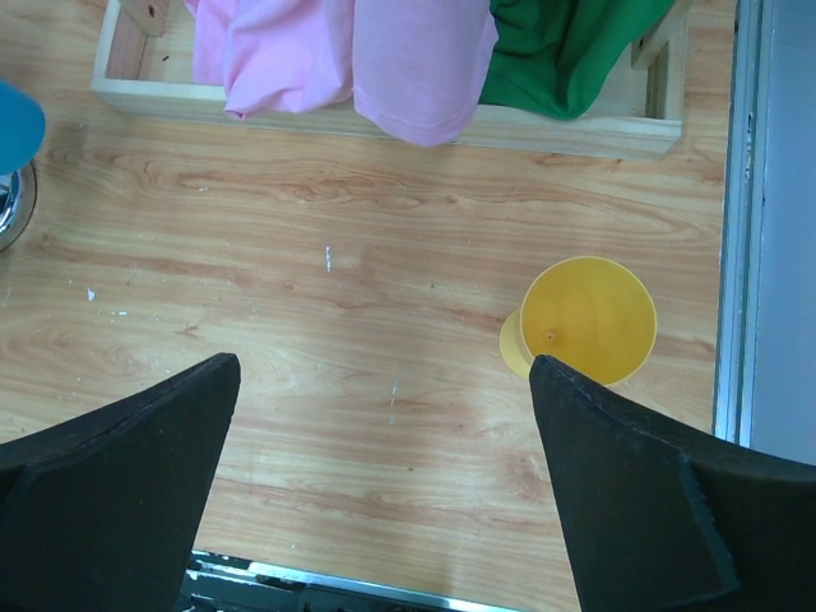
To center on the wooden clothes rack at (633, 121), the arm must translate right.
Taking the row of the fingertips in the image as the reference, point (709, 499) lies below it.
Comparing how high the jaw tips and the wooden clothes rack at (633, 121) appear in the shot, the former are lower.
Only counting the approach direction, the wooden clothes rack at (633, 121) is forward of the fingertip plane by 32.7 cm.
